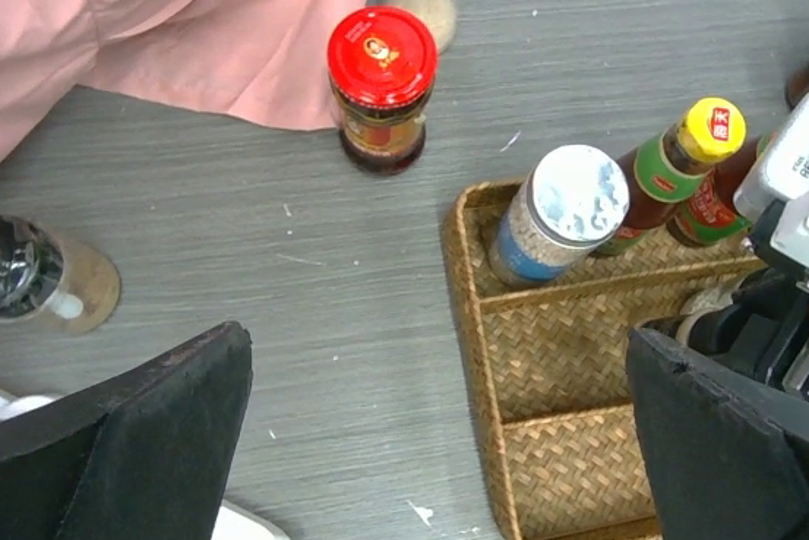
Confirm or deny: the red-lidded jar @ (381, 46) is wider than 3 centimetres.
yes

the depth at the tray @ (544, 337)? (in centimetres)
approximately 48.4 centimetres

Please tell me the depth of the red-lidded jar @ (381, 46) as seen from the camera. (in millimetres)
approximately 377 millimetres

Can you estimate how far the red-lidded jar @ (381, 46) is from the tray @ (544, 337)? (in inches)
approximately 9.6 inches

